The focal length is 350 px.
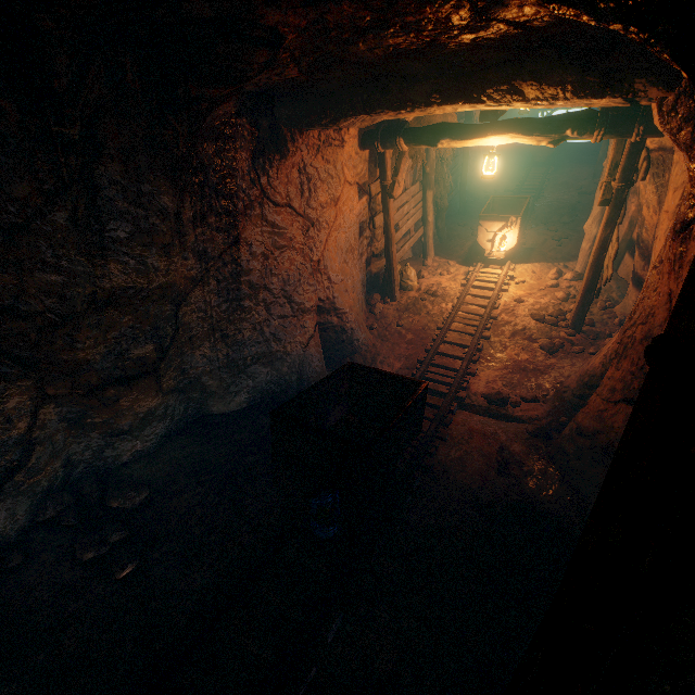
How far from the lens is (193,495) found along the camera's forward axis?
13.8 ft

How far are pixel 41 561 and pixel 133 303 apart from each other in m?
2.72

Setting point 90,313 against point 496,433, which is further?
point 496,433

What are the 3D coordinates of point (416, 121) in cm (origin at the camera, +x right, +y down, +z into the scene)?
(142, -468, 718)

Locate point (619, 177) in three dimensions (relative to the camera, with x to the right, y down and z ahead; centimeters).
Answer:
(425, -266, 543)

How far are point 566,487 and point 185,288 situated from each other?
5.48 m

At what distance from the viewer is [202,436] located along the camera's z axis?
17.3 ft

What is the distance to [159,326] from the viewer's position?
4242mm

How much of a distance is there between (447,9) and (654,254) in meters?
4.79

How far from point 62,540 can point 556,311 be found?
8974mm

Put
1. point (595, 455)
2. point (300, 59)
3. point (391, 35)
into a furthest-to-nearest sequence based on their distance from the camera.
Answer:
1. point (595, 455)
2. point (300, 59)
3. point (391, 35)

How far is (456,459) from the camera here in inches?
197

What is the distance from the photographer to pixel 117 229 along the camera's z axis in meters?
3.50

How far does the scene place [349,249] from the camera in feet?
25.1

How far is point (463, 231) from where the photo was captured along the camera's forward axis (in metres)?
11.9

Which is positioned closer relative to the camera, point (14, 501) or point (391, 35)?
point (391, 35)

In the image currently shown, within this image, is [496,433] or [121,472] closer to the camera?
[121,472]

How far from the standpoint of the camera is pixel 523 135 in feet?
18.0

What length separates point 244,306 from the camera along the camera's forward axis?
559 cm

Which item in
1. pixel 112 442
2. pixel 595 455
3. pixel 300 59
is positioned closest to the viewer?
pixel 300 59

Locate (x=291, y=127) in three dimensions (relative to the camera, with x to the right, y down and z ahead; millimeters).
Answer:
(-756, -2971, 4695)

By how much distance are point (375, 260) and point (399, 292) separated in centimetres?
113

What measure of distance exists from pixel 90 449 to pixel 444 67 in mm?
5709
